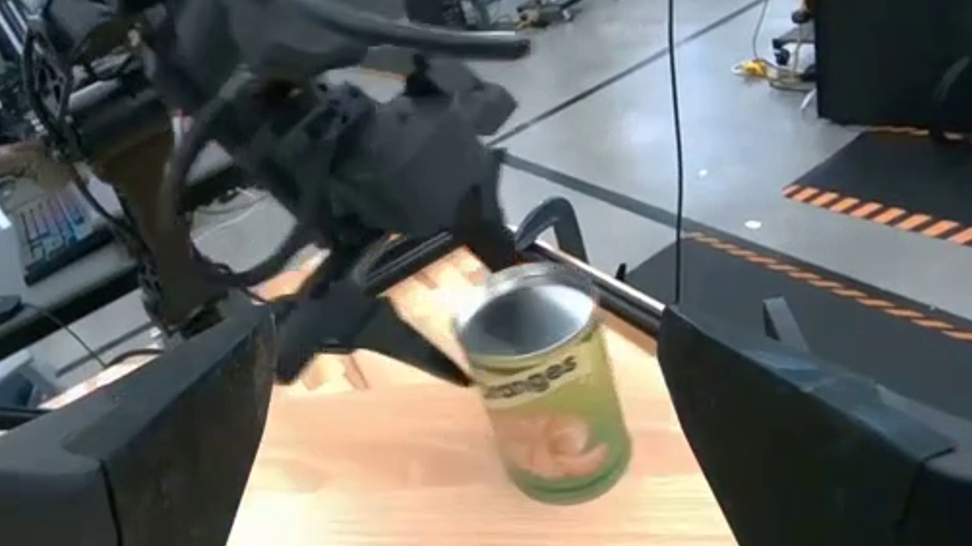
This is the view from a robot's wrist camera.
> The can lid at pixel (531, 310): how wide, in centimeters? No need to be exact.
Around 7 centimeters across.
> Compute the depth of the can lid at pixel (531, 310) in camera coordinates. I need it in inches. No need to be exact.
About 12 inches from the camera.
